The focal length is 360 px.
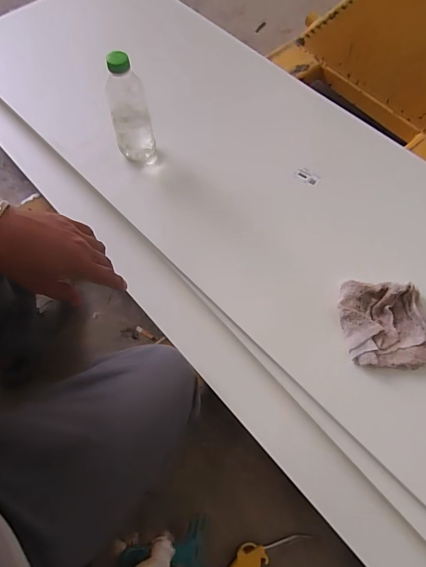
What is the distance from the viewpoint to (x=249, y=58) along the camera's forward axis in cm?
113.5

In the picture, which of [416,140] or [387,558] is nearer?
[387,558]

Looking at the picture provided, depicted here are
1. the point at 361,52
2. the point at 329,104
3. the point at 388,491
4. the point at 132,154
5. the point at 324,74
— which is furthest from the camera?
the point at 324,74

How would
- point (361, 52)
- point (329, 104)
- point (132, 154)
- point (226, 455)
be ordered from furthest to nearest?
point (361, 52) > point (329, 104) > point (132, 154) > point (226, 455)

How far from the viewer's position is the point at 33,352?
2.287ft

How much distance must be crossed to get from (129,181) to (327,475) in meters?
0.707

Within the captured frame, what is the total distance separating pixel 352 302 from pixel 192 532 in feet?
1.515

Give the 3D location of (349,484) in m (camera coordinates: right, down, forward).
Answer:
(0.227, 0.336, 0.597)

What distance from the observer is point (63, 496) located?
0.466 m

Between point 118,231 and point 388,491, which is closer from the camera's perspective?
point 388,491

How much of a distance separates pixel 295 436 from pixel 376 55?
1.003 m

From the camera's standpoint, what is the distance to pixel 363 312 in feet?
2.141

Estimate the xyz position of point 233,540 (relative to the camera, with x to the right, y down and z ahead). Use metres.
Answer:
(0.038, 0.481, 0.673)

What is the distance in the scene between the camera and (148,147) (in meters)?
0.836

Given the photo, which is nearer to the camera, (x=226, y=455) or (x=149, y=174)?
(x=226, y=455)

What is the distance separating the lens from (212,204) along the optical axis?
813mm

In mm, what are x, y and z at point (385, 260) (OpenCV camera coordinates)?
(440, -60, 917)

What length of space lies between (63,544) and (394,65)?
124.0 cm

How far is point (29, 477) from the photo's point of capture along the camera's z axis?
0.455m

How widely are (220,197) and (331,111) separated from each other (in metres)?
0.398

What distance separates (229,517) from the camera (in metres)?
0.689

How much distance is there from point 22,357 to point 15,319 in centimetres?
8.6

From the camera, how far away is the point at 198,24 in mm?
1210
